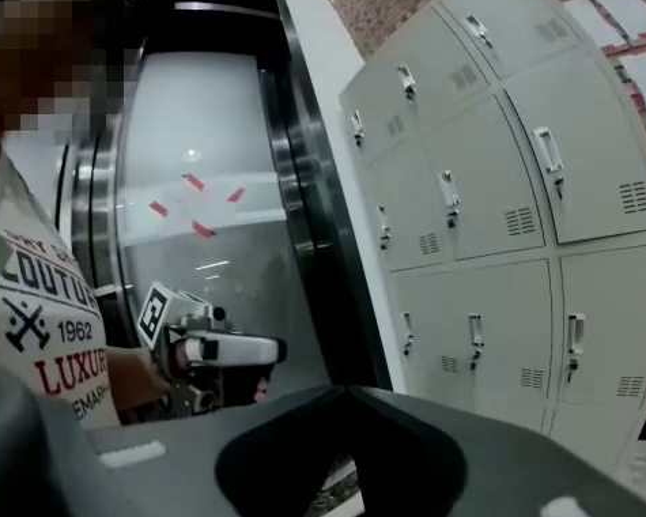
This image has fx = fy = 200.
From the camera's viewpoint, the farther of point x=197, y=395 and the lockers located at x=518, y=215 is the lockers located at x=518, y=215.
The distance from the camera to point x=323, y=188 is 0.82 m.
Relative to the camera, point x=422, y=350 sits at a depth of 0.71 m.
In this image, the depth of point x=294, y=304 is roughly 0.89 m.
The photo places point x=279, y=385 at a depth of 0.78 m.
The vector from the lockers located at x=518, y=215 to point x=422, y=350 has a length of 0.60 m.
